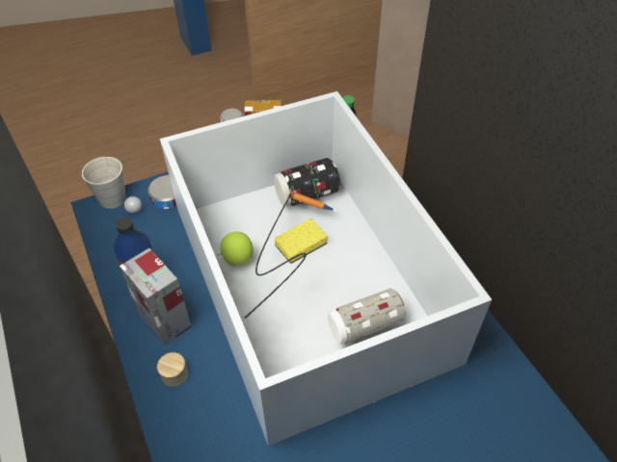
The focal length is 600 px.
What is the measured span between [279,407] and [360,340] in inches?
10.96

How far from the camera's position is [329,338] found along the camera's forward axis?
1.18 m

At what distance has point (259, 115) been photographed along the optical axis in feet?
4.22

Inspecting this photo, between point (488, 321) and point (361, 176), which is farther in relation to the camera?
point (361, 176)

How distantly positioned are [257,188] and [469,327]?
2.067 feet

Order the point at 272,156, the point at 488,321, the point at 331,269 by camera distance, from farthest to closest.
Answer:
1. the point at 272,156
2. the point at 331,269
3. the point at 488,321

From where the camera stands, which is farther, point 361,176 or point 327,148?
point 327,148

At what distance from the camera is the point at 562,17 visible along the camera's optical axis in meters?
1.14

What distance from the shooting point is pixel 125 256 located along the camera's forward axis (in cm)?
113.8

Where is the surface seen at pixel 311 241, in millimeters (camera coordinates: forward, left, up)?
(1307, -7, -22)

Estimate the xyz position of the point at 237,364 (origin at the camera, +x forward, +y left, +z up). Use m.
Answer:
(1.139, 0.133, -0.251)

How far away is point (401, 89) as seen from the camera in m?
2.47

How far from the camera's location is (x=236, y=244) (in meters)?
1.25

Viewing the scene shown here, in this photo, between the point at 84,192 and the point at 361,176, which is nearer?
the point at 361,176

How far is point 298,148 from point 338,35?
1530 mm

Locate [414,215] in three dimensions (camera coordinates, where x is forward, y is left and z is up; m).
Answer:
(1.129, -0.197, 0.030)

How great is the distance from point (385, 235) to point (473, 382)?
35.3 centimetres

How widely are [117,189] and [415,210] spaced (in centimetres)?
68.3

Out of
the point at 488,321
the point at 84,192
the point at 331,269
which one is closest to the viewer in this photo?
the point at 488,321

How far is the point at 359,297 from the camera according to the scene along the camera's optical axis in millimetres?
1245

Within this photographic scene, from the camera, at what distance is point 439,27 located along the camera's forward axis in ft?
4.93

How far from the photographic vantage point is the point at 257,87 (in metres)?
2.75

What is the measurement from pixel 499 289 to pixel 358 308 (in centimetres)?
67.0
